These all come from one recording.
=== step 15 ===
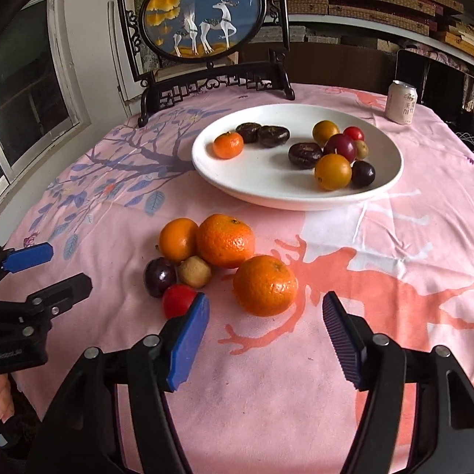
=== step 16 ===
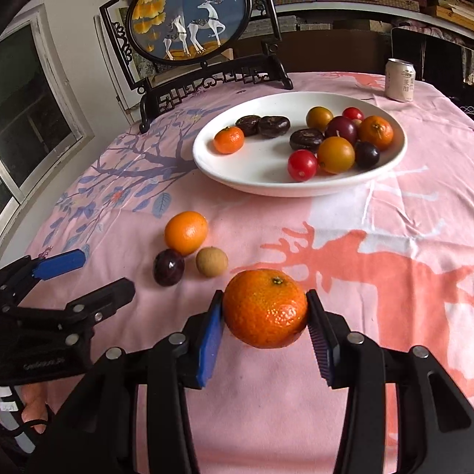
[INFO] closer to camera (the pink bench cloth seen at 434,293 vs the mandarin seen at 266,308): mandarin
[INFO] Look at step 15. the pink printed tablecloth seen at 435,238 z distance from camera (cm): 17.9
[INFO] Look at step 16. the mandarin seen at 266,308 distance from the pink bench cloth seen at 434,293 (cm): 12.6
